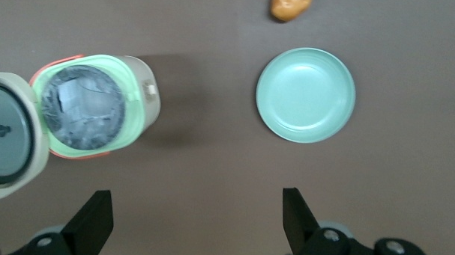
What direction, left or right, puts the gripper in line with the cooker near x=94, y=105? left
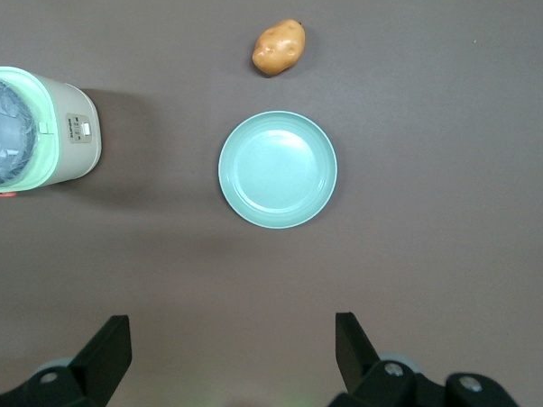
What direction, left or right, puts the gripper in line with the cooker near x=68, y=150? left
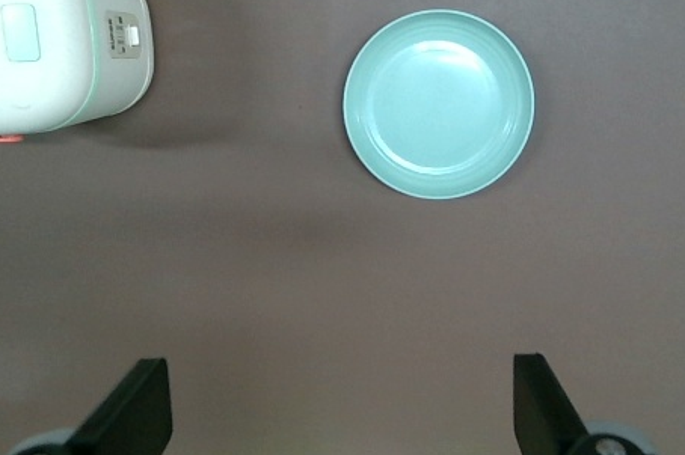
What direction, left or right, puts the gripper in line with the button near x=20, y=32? left
